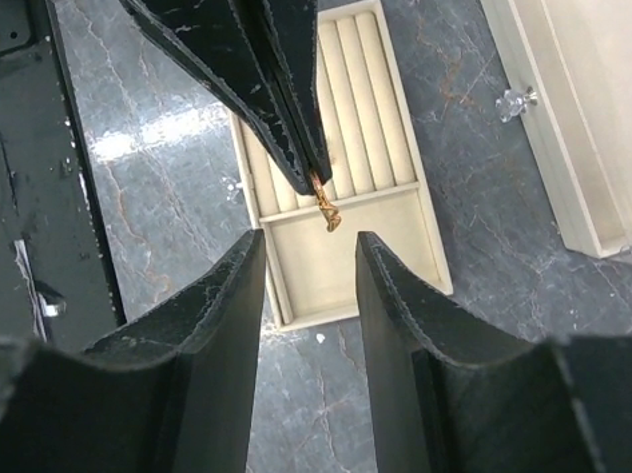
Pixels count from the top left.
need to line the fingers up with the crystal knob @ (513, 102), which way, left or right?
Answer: right
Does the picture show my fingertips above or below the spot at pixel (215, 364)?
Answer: above
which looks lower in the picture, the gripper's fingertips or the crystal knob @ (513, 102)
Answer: the gripper's fingertips
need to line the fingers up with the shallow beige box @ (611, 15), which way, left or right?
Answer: right
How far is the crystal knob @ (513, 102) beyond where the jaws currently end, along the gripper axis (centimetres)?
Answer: ~18.6 cm
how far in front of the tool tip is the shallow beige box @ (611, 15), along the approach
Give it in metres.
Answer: ~0.239 m
